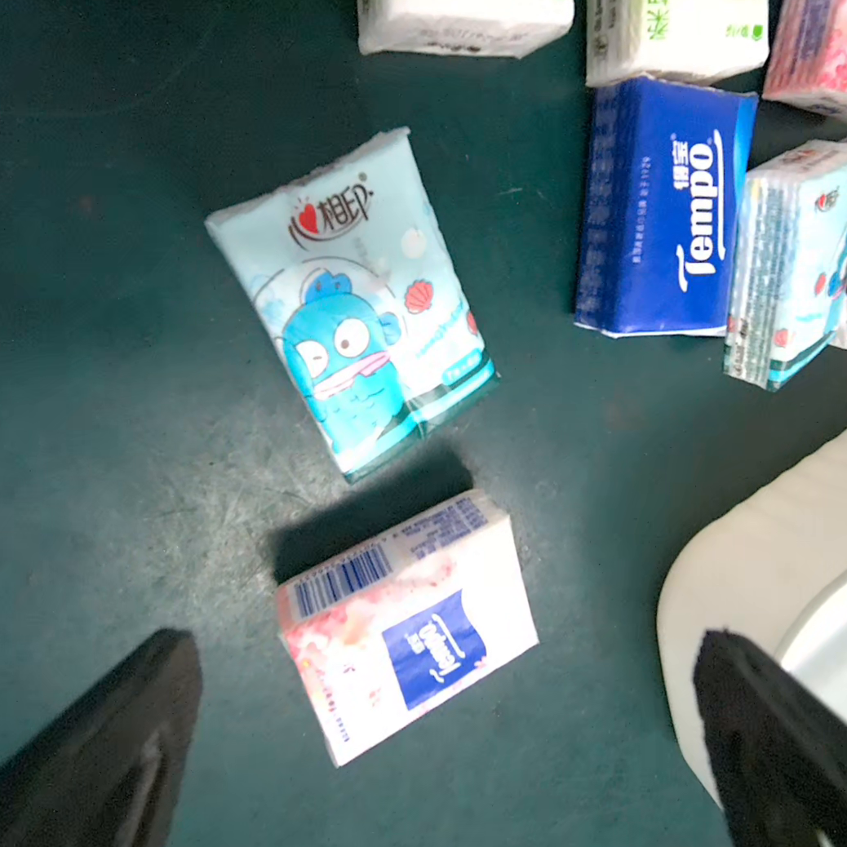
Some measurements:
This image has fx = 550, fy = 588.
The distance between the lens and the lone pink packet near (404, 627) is 16 centimeters.
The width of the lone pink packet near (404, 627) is 7 centimeters.
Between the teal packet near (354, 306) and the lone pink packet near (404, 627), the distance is 9 centimeters.
